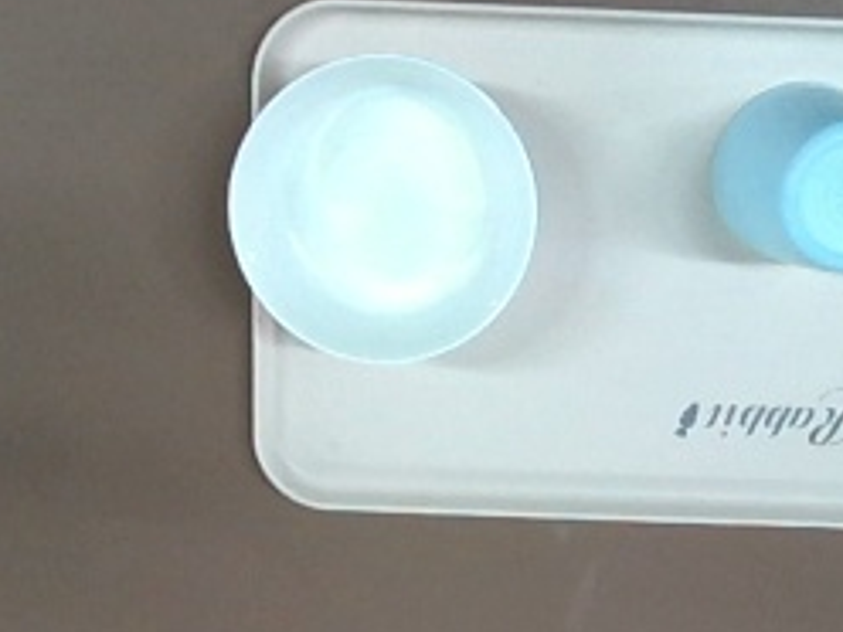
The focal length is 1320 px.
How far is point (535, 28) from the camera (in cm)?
54.5
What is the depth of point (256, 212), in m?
0.521
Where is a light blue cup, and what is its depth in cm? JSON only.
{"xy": [820, 181], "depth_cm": 47.6}
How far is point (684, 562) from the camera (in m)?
0.617
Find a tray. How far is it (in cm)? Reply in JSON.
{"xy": [667, 375], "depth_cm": 59.0}
